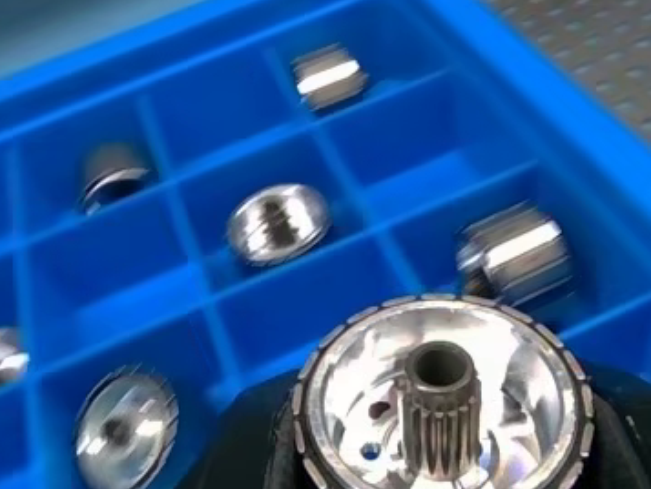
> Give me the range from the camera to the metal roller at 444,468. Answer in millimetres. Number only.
82
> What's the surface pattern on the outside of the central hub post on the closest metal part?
Vertical splines or ridges
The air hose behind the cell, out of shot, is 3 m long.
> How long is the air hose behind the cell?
The air hose is 3 m long.
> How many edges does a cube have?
12 edges
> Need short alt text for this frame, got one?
Shiny metal parts in a divided blue bin
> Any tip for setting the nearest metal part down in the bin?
Lower it gently into an empty compartment
